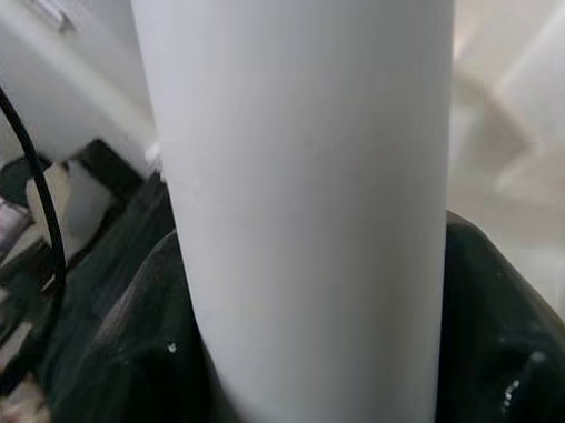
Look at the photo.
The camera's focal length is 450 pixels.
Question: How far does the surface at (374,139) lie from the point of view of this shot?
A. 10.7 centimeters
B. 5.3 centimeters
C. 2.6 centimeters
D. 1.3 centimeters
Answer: B. 5.3 centimeters

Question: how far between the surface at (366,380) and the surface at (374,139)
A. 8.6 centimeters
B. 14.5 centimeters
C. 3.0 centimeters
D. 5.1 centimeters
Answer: C. 3.0 centimeters

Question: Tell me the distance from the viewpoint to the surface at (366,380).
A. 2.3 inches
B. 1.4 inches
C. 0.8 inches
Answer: A. 2.3 inches

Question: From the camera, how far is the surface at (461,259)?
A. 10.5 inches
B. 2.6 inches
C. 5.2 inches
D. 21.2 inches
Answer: B. 2.6 inches

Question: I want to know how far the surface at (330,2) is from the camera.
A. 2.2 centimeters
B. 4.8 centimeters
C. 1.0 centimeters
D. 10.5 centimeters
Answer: B. 4.8 centimeters

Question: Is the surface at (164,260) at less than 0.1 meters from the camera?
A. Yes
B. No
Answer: A. Yes

